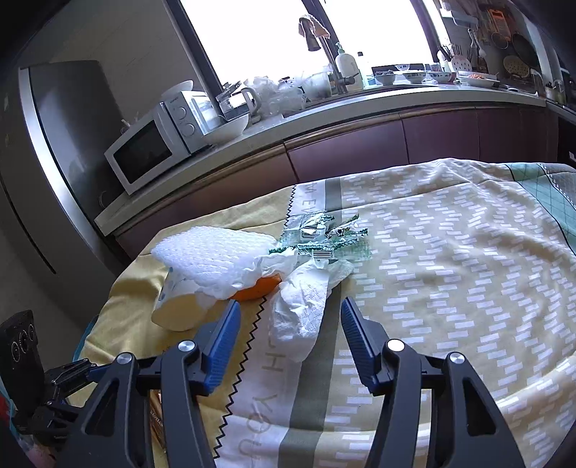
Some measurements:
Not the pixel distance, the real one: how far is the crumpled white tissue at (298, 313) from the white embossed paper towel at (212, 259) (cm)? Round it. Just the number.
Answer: 8
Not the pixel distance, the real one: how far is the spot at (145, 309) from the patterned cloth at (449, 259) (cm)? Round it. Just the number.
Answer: 37
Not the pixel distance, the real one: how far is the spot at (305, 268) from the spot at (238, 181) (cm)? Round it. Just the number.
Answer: 48
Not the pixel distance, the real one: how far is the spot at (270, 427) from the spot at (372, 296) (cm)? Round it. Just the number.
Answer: 12
